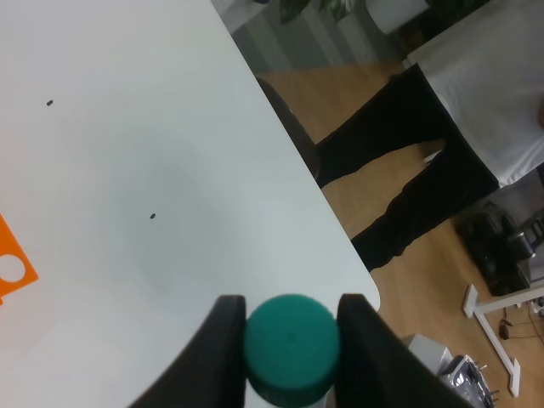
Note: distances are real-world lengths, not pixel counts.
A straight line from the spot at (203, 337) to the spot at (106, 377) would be 299 mm long.
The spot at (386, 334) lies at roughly 94 mm from the camera.
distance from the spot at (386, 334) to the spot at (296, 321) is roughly 21 mm
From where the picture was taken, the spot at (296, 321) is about 108 mm away.
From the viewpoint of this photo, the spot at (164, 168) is 494 mm away.
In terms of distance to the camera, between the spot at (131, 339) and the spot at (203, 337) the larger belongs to the spot at (131, 339).
